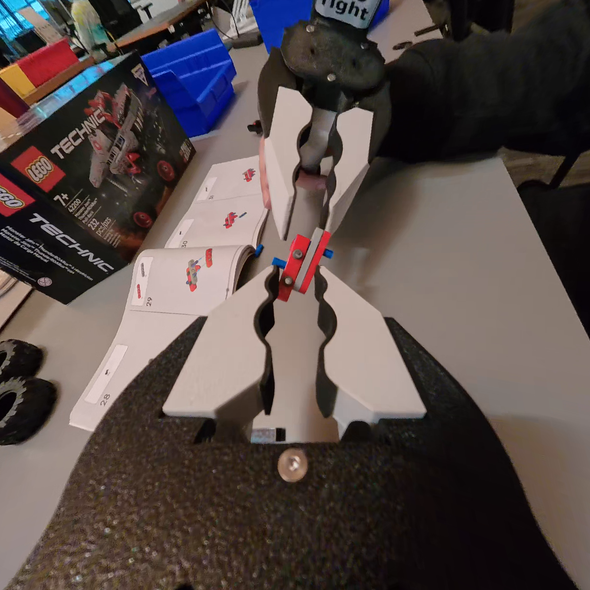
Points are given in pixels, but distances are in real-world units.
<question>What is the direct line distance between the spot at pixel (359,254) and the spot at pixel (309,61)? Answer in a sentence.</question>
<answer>I'd say 5.7 in.</answer>
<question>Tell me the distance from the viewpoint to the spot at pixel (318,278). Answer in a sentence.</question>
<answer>The spot at pixel (318,278) sits about 4.9 in away.</answer>
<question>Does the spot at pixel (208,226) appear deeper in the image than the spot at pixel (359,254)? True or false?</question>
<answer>True.</answer>
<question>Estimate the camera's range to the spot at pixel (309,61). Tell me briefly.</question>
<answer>Estimated at 6.6 in.</answer>
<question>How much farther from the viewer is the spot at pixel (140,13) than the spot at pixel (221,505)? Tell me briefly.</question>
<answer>134.9 in, approximately.</answer>
